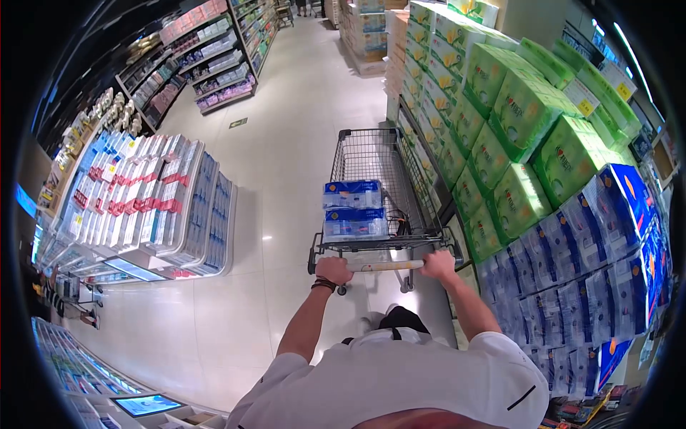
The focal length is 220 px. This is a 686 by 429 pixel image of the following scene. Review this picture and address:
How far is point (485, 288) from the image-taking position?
0.877 m

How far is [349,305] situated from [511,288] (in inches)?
44.55

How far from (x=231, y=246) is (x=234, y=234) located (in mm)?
131

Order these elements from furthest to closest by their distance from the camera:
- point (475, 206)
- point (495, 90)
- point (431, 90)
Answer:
1. point (431, 90)
2. point (475, 206)
3. point (495, 90)

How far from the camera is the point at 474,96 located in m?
0.668

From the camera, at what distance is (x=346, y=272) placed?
0.660 meters

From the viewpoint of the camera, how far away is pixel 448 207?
3.840 feet

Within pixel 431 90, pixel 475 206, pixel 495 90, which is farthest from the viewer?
pixel 431 90

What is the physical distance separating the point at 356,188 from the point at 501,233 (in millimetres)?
590

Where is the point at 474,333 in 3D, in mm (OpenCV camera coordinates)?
(289, 255, 408)

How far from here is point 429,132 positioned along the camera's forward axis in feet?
3.933

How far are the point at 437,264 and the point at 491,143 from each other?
49.6cm

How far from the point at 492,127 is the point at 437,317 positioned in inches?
54.50

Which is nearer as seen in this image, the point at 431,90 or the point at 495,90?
the point at 495,90

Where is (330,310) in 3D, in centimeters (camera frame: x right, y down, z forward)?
(-15.9, 66.4, 161.2)

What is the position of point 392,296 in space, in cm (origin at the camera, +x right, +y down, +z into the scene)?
(29.8, 52.0, 151.1)

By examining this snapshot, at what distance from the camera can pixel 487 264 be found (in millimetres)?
842

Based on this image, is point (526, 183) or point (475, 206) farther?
point (475, 206)

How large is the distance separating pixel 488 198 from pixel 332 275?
2.221ft

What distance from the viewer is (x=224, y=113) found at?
2.591 metres

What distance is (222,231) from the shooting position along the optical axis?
5.283 feet

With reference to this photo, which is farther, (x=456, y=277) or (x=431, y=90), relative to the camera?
(x=431, y=90)

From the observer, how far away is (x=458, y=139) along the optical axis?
2.967 feet
